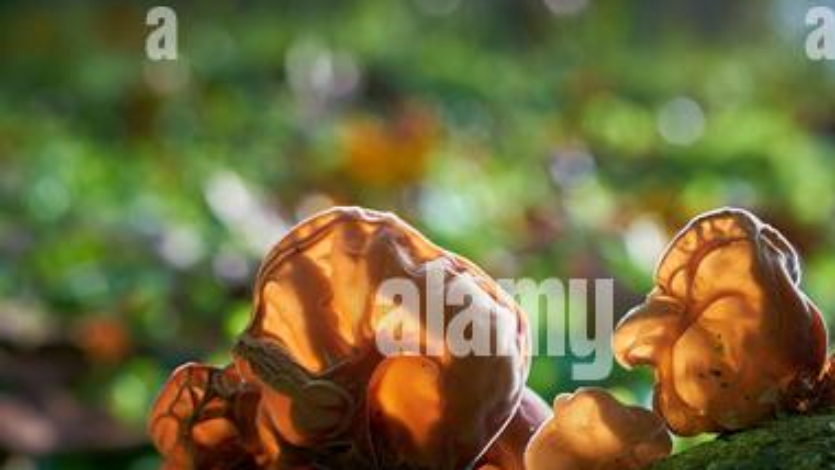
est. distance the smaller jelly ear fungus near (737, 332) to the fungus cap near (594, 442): 2.4 cm
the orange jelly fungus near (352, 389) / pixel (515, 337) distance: 2.2 cm
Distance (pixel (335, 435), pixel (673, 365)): 4.6 cm
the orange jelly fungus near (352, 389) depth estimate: 28.7 cm
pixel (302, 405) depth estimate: 28.2 cm
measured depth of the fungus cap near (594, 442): 28.8 cm
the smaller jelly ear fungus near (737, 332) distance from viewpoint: 28.7 cm
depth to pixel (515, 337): 28.7 cm
